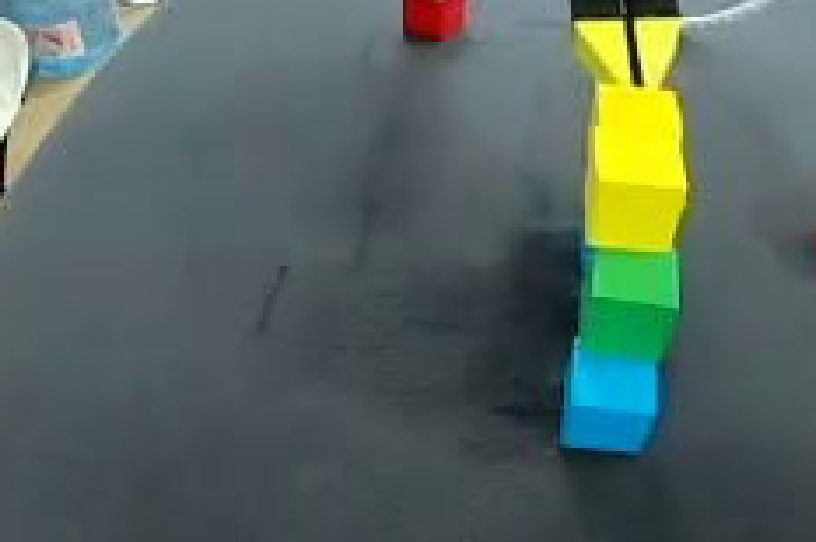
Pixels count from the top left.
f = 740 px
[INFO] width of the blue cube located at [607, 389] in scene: 3cm.
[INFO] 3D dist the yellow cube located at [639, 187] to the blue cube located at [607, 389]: 7cm.
